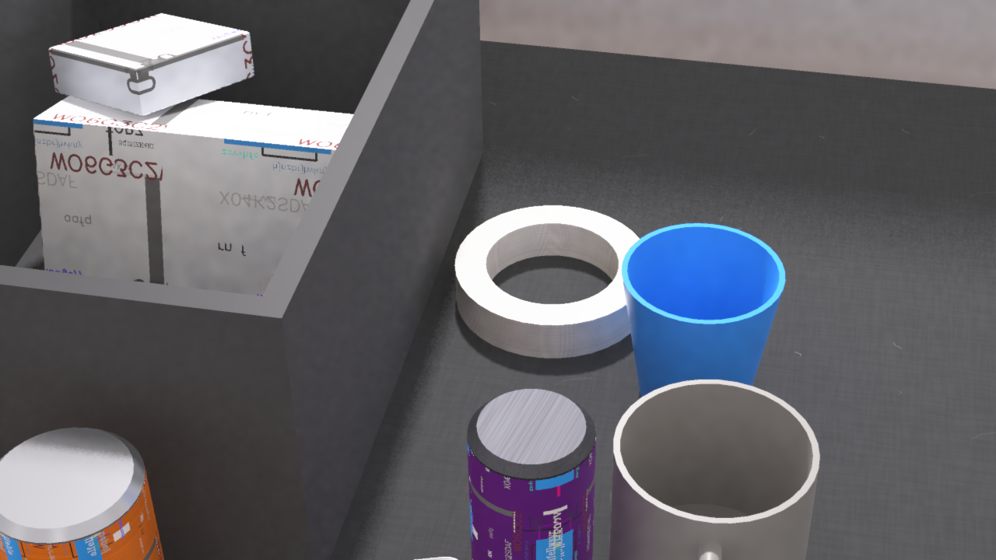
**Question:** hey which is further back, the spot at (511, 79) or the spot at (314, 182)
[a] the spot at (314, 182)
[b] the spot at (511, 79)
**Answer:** [b]

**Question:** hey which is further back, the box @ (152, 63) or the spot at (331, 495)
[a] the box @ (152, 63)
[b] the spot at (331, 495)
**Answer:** [a]

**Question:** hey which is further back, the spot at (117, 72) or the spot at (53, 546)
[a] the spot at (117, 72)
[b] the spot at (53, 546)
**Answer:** [a]

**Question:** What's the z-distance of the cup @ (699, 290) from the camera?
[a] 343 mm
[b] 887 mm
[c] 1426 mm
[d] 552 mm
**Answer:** [b]

